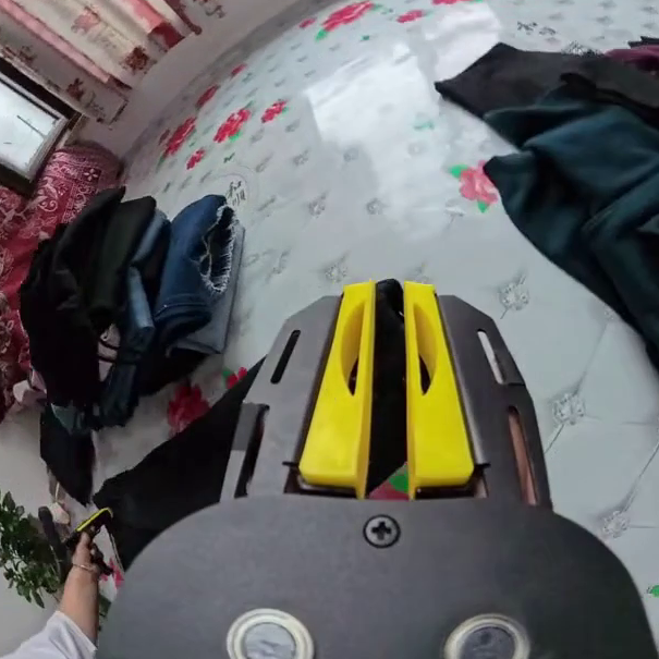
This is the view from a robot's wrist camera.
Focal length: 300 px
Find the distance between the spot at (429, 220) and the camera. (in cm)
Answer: About 34.3 cm.
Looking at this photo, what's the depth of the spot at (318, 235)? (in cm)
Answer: Estimated at 43.1 cm.
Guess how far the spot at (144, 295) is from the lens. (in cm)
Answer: I'd estimate 36.5 cm.
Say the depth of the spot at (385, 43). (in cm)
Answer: It's roughly 48.7 cm from the lens.
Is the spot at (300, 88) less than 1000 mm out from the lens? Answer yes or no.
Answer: yes
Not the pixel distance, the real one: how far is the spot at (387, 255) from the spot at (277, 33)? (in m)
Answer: About 1.142 m, straight-line.
